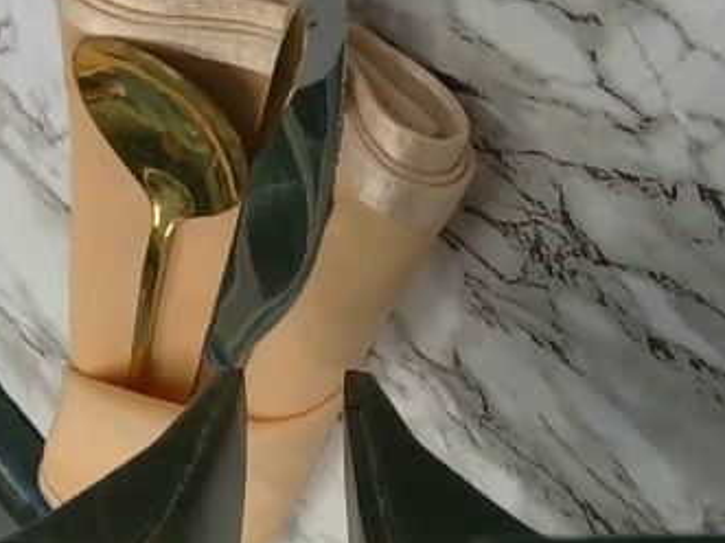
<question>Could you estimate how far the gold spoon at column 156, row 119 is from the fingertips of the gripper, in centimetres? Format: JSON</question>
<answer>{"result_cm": 5.7}</answer>
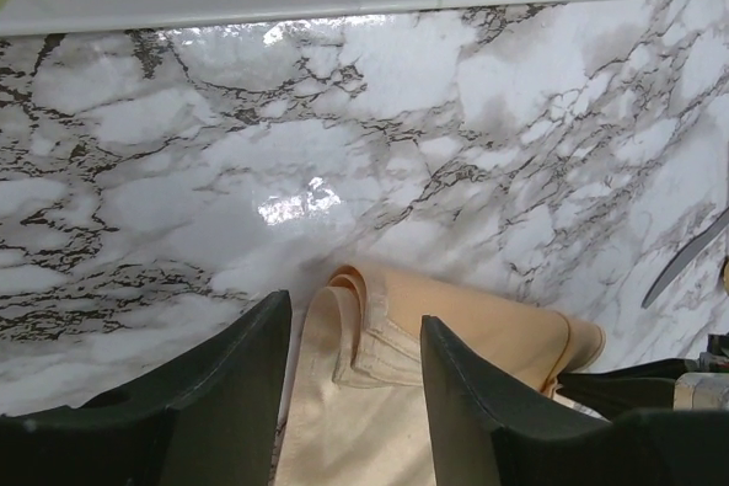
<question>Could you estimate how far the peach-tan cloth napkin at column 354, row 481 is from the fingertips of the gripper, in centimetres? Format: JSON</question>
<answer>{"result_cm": 13.2}</answer>
